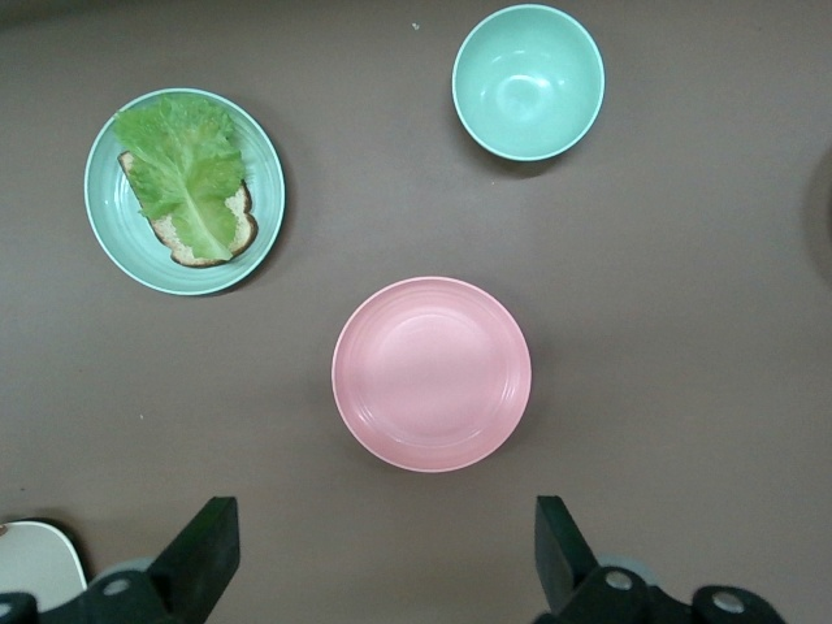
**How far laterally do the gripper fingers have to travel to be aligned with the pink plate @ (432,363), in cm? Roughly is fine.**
2 cm right

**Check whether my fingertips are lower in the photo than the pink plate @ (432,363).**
yes

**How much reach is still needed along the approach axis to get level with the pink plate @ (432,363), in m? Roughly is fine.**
0.35 m

